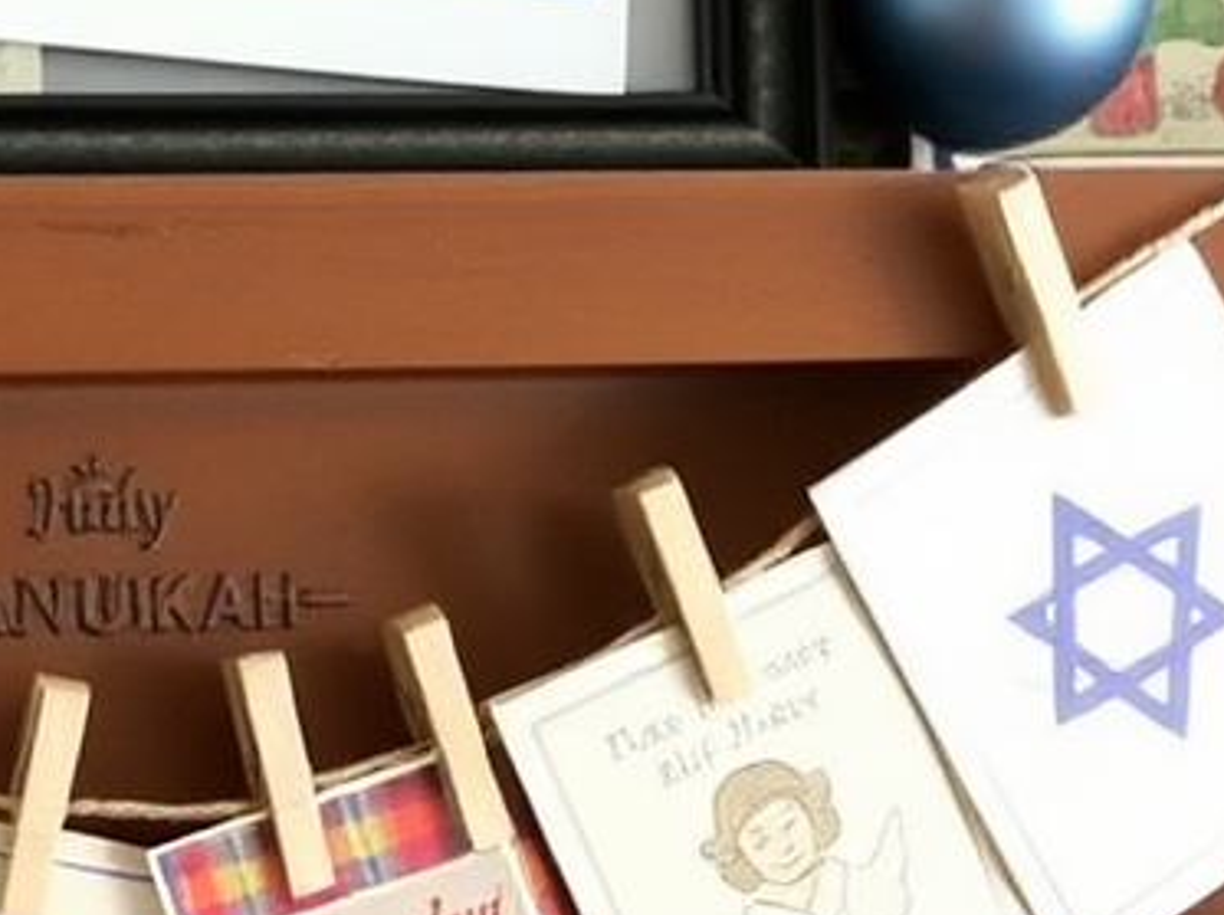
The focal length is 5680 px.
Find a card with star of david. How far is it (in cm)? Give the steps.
Location: (1127, 614)
Edge pixels: (1087, 300), (1212, 887)
Span in pixels = sqrt((1212 - 1087)**2 + (887 - 300)**2) = 600 px
Physical span ~ 12.6 cm
Depth = focal length * physical span / span in pixels = 5680 * 12.6 / 600 = 119.3 cm
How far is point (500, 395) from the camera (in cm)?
119.1
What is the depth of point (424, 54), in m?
1.250
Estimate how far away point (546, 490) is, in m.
1.195
